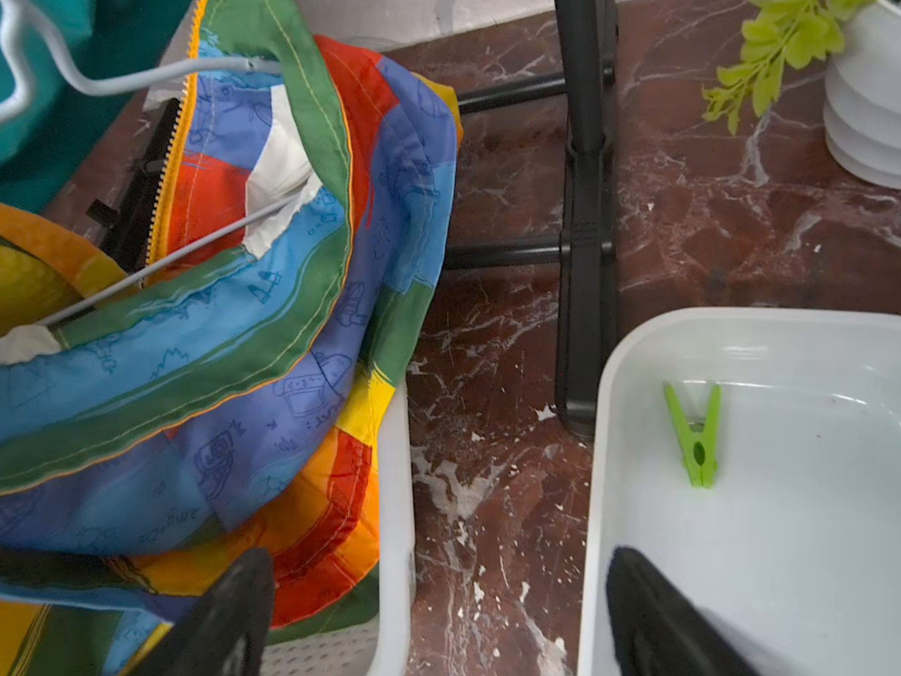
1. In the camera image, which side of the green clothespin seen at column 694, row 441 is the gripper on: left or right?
left
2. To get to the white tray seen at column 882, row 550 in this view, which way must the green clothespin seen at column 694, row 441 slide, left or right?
right
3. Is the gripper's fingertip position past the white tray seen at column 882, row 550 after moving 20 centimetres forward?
yes
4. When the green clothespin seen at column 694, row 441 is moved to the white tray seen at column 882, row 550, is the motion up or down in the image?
down
